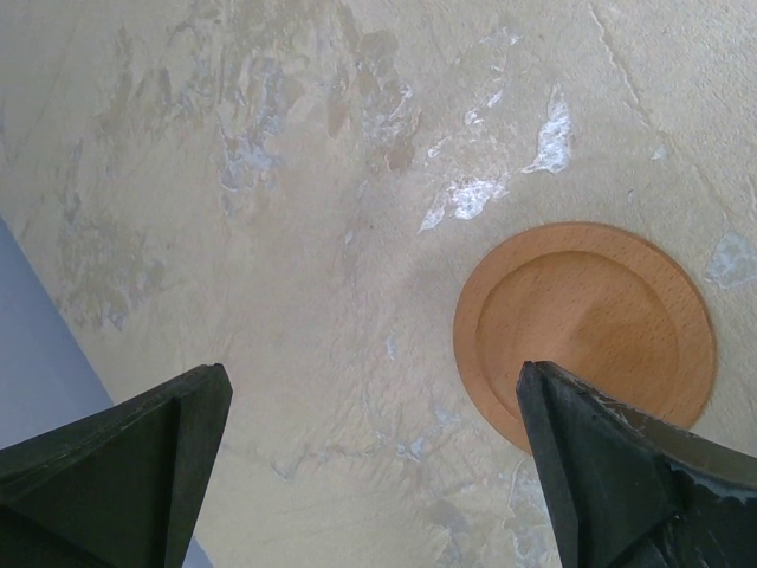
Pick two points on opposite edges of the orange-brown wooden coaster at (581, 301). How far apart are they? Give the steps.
Real size ≈ 8.9 cm
Opposite edges: (456, 350), (706, 312)
Size in pixels = √((706 − 456)² + (350 − 312)²) = 253 px
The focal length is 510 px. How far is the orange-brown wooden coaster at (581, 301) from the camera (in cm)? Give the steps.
Depth = focal length × real size ÷ size in pixels = 510 × 8.9 ÷ 253 = 17.9 cm
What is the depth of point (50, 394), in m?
0.36
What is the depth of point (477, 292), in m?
0.20
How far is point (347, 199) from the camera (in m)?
0.23
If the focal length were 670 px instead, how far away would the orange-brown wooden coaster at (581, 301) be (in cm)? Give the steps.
Depth = focal length × real size ÷ size in pixels = 670 × 8.9 ÷ 253 = 23.6 cm
